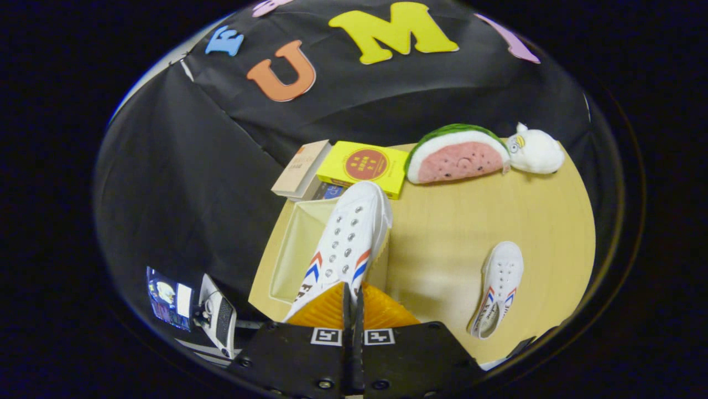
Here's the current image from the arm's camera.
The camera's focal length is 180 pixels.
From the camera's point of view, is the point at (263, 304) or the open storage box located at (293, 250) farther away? The point at (263, 304).
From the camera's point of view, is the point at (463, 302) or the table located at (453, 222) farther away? The table located at (453, 222).
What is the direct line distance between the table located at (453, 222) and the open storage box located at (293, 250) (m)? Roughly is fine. 0.38 m.
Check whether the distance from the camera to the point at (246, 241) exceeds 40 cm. Yes.
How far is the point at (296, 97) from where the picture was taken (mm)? 576 mm.
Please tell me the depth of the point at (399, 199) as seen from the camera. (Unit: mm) 486 mm.
